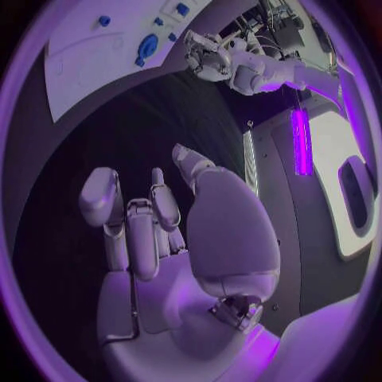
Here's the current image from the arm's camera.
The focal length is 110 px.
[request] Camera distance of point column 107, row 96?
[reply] It's 8.0 inches away.
